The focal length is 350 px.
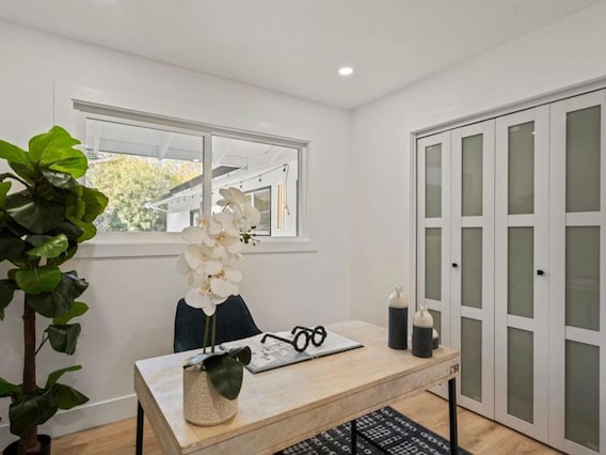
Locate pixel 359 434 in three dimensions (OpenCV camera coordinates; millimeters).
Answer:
(329, 1223, 2071)

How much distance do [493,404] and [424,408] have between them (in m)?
0.47

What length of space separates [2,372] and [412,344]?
239cm

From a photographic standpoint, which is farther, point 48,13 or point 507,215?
point 507,215

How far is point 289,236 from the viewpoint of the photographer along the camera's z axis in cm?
336

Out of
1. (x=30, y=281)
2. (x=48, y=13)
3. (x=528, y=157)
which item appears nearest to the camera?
(x=30, y=281)

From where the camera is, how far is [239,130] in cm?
295

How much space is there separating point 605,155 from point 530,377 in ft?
4.74

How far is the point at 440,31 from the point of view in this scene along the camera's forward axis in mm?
2251

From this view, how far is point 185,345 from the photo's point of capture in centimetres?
214

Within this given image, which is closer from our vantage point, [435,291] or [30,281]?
[30,281]

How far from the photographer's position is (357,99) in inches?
132

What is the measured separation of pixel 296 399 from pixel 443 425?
67.4 inches

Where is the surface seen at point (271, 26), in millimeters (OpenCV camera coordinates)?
(-199, -1257, 2166)

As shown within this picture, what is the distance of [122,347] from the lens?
2.41m

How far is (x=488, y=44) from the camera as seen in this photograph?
2411 millimetres

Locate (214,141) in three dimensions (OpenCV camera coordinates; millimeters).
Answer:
(-752, -731, 2933)

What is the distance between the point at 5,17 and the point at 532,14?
3.12m

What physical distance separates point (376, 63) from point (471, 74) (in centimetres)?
70

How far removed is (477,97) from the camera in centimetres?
256

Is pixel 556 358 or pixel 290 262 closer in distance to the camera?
pixel 556 358

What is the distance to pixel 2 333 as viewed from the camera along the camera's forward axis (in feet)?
6.72

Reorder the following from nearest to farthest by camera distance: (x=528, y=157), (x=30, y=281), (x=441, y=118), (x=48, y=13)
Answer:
(x=30, y=281)
(x=48, y=13)
(x=528, y=157)
(x=441, y=118)
